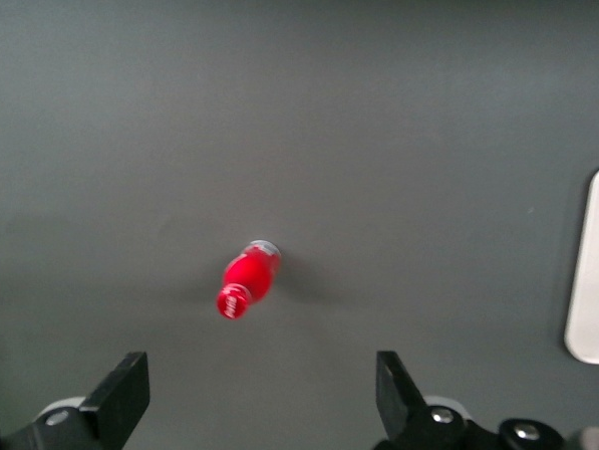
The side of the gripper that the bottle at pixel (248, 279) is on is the left.
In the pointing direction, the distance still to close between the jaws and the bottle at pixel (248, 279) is 23.0 centimeters.
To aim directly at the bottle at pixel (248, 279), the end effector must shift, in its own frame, down.
